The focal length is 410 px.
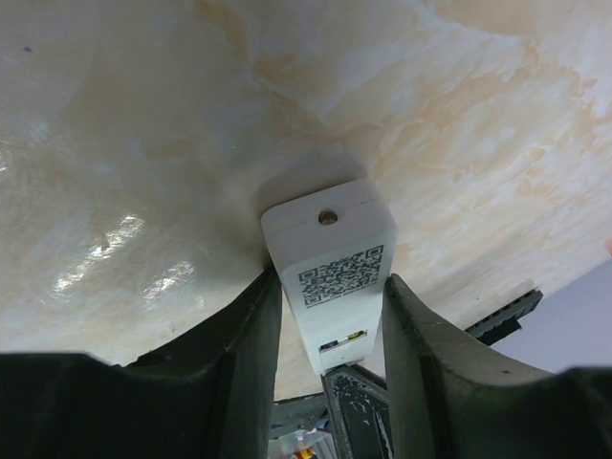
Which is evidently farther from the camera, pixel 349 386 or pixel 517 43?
pixel 349 386

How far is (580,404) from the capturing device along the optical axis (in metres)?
0.032

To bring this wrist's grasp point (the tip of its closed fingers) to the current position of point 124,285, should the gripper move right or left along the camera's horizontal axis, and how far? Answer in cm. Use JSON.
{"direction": "left", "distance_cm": 5.8}

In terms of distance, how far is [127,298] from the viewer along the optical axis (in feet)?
0.400

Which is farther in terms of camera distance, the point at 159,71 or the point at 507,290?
the point at 507,290

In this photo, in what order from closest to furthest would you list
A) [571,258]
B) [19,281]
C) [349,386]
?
[19,281] < [349,386] < [571,258]

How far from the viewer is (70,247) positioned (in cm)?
9.4

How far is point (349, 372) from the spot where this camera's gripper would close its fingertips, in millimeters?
98

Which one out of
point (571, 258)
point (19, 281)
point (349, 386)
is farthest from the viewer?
point (571, 258)

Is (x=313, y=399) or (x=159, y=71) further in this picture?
(x=313, y=399)

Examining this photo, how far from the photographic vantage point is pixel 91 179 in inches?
3.20

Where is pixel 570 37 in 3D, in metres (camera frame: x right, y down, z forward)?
(0.074, -0.054, 0.110)

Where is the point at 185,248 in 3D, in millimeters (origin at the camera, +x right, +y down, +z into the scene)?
(-33, 5, 114)

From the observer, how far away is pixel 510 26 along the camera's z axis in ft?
0.314

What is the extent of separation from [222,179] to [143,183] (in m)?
0.017

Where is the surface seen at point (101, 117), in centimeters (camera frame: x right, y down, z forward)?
(-3.5, -1.9, 7.2)

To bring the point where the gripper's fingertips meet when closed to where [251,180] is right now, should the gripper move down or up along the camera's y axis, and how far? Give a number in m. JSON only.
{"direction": "up", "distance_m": 0.031}

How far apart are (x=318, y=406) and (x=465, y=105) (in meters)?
0.437

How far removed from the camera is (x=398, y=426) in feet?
0.331

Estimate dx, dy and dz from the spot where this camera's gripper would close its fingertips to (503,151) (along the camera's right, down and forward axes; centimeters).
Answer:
(6.6, -4.9, 0.2)

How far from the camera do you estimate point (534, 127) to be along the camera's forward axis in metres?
0.145

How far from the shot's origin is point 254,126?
0.088 m

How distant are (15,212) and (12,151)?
1.6cm

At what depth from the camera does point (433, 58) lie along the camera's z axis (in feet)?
0.309

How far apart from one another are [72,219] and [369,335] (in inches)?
5.41

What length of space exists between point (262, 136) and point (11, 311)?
0.075m

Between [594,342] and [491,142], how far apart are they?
2.544 ft
